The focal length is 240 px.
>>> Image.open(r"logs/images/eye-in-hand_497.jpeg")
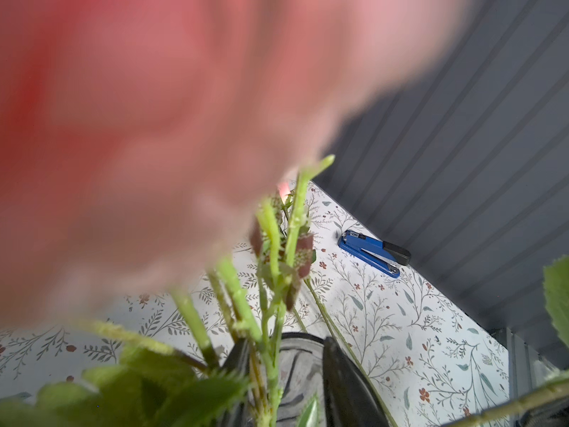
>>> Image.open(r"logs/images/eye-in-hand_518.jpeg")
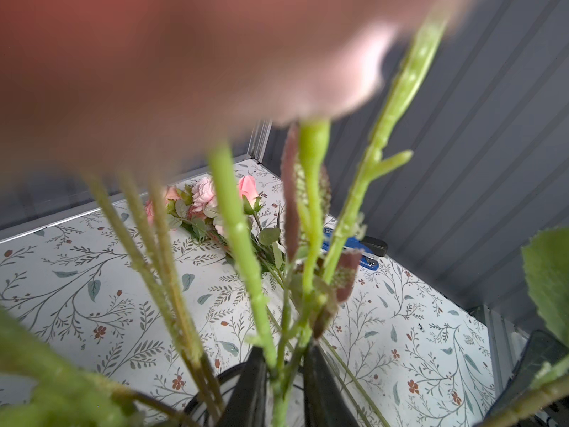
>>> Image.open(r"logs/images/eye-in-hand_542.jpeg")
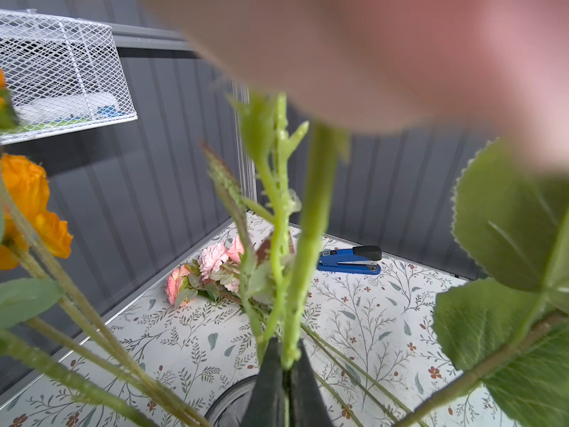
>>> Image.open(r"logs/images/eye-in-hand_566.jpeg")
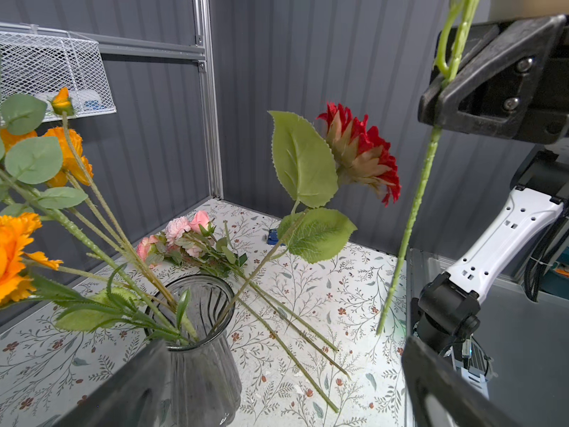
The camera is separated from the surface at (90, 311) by 21.5 cm.
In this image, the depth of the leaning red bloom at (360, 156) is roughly 19.7 cm.
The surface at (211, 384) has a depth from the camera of 29.5 cm.
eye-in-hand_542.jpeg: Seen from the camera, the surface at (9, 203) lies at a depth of 10.3 cm.
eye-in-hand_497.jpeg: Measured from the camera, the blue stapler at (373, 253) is 53.4 cm away.
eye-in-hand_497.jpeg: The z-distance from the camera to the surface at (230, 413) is 6.6 cm.
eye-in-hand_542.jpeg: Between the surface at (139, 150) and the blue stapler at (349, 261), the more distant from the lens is the blue stapler at (349, 261).
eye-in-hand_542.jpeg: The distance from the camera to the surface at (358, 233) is 72.6 cm.
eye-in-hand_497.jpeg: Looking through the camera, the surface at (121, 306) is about 31.7 cm away.
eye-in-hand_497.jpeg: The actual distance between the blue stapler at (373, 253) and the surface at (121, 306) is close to 47.0 cm.
